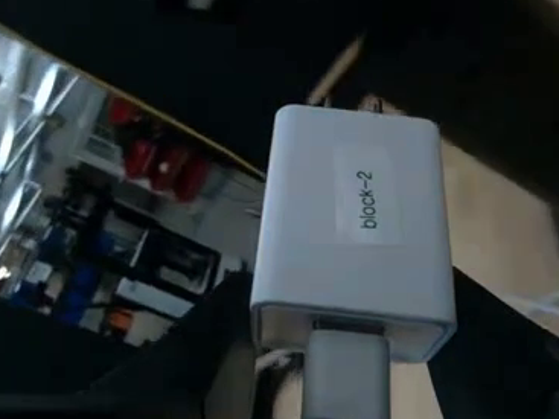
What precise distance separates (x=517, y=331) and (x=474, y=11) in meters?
0.13

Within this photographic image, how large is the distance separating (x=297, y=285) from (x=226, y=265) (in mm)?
3481

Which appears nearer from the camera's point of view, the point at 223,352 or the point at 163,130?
the point at 223,352

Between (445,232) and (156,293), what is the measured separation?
332.9 centimetres

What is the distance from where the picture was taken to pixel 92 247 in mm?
3047

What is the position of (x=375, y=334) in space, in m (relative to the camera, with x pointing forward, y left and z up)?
(0.085, -0.017, -0.022)

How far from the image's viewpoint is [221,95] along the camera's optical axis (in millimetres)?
1342

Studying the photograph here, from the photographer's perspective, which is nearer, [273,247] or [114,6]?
[273,247]

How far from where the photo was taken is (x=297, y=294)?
0.267 feet

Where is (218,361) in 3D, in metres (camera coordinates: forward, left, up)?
(0.071, 0.009, -0.022)

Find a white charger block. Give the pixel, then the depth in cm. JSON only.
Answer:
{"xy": [360, 224], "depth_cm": 8.9}

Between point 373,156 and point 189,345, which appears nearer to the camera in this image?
point 189,345

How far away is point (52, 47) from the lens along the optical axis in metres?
1.33

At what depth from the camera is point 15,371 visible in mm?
2805

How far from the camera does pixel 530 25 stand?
0.17 metres

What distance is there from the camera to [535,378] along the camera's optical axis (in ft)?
0.20

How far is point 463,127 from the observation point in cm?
18.9
